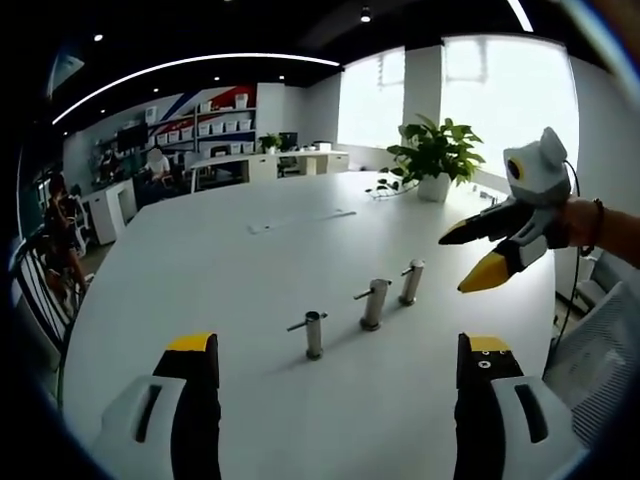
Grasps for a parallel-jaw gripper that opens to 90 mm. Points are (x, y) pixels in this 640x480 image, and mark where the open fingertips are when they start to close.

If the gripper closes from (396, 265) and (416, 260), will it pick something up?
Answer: No

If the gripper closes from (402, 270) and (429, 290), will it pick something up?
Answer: Yes

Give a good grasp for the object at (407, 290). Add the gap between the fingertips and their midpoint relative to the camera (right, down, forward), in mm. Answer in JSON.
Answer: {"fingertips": [[396, 289], [422, 276]], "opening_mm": 56, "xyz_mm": [104, 52, 268]}

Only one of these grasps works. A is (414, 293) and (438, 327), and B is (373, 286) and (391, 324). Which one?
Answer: B

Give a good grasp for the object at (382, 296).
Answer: [[366, 288], [382, 324]]

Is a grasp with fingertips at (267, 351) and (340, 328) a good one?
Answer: Yes

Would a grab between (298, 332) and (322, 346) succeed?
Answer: Yes

